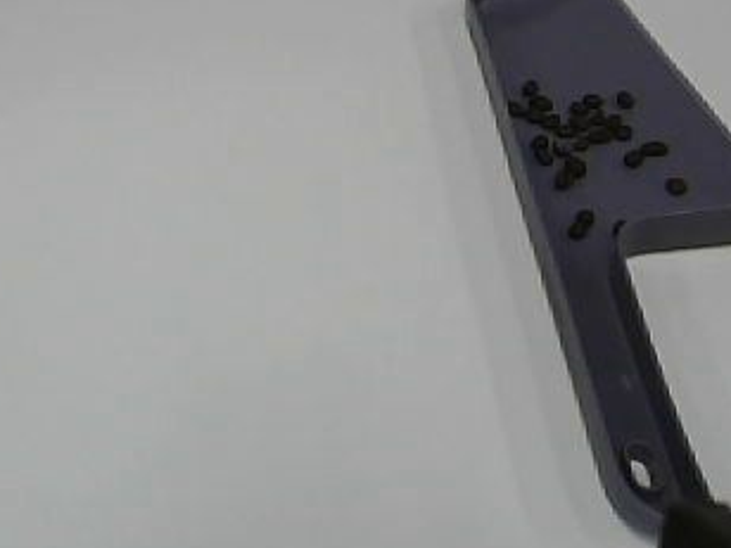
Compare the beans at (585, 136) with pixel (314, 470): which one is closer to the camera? pixel (314, 470)
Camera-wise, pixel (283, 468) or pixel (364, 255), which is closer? pixel (283, 468)
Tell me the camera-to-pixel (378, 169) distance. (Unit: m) 0.510 m
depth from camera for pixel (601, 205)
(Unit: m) 0.487 m
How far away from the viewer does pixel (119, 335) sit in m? 0.452 m
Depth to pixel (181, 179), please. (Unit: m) 0.509 m
